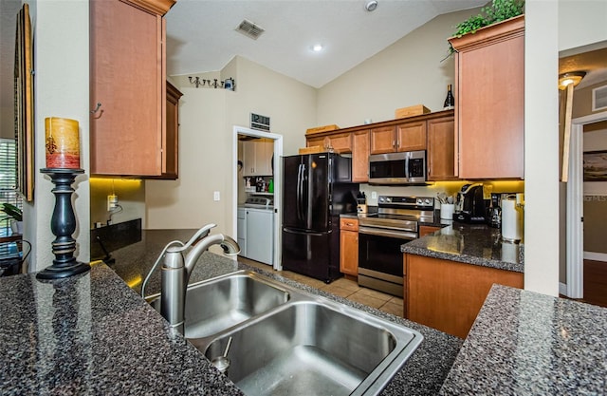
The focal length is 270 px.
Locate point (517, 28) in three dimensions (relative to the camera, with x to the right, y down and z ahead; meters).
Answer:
(1.44, -1.14, 1.81)

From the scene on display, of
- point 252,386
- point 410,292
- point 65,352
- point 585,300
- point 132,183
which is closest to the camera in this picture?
point 65,352

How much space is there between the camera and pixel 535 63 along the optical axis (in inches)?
52.0

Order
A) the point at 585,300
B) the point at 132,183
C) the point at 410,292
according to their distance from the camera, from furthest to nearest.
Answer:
the point at 585,300
the point at 132,183
the point at 410,292

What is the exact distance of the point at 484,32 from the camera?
192 centimetres

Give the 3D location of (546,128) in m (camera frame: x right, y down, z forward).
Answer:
(1.16, -0.33, 1.29)

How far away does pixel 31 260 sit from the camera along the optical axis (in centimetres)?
120

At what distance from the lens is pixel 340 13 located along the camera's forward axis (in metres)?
3.15

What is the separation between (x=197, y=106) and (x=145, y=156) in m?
2.19

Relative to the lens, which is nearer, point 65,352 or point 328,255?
point 65,352

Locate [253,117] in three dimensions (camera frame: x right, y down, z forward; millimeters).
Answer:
(-704, -1139, 3803)

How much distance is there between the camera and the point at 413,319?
6.23 feet

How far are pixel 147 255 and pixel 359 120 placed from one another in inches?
140

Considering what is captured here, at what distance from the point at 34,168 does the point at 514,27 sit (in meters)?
2.83

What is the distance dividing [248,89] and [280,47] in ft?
2.28

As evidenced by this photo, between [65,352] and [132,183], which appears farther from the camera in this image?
[132,183]

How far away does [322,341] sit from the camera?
100 cm

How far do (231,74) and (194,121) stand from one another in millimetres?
879

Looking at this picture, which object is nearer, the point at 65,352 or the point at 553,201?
the point at 65,352

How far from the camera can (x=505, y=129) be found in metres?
1.88

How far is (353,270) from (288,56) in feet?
10.2

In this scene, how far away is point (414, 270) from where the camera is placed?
186cm

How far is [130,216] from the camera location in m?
2.45
